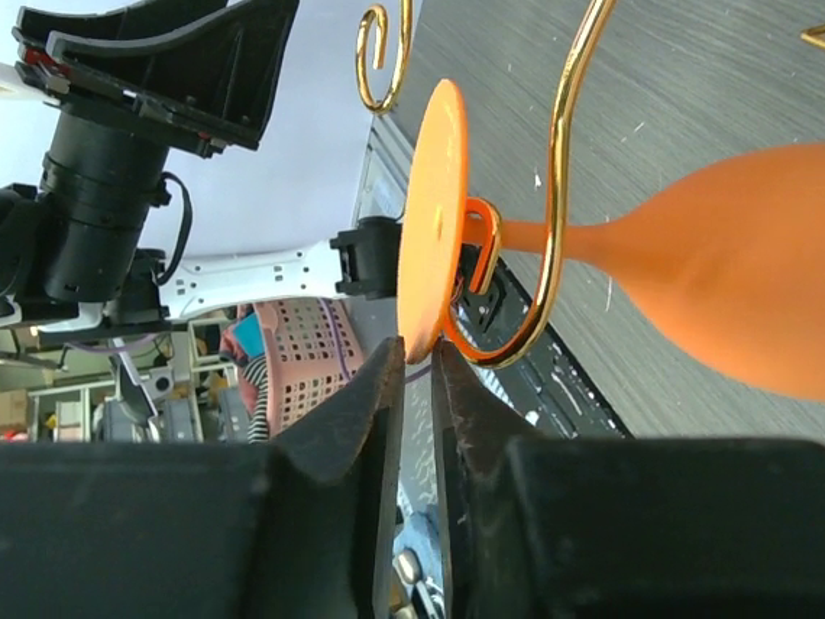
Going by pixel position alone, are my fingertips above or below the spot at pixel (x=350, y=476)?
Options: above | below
above
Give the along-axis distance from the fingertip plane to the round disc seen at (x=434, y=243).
1.8 centimetres.
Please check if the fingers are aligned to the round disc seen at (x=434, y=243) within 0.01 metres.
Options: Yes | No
No
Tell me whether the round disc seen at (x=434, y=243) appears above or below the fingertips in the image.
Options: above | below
above
